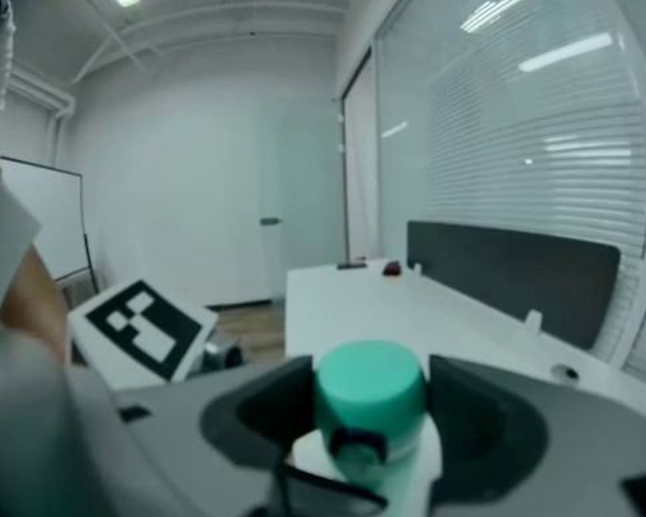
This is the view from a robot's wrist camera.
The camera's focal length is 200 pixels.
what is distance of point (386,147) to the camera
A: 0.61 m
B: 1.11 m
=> B
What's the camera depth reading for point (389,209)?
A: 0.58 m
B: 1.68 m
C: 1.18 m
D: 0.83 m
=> C
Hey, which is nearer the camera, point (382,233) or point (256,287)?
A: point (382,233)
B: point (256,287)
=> A
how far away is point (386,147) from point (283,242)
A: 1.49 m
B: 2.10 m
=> A
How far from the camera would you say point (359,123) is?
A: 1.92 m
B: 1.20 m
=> A
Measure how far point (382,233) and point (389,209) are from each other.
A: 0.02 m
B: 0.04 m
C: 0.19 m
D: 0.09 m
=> C
